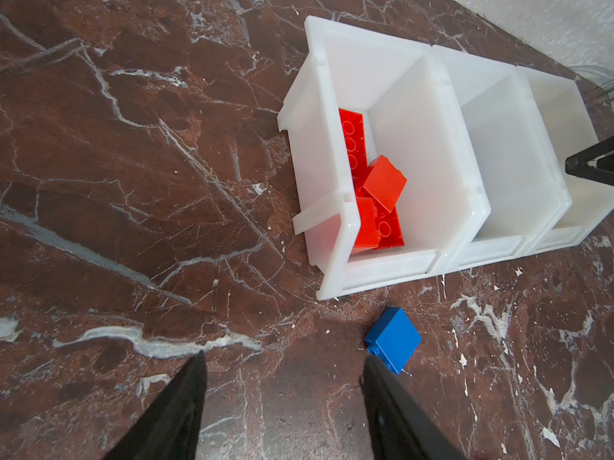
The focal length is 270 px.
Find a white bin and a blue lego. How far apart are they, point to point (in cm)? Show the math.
White bin: pixel (375, 74), depth ≈ 24.3 cm
Blue lego: pixel (394, 338), depth ≈ 22.5 cm
Difference in the image plane ≈ 21.3 cm
Depth difference = 24.3 - 22.5 = 1.8 cm
Total distance = √(difference in the image plane² + depth difference²) = √(21.3² + 1.8²) = 21.4 cm
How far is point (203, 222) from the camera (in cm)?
20.8
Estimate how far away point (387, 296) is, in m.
0.25
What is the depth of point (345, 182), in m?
0.17
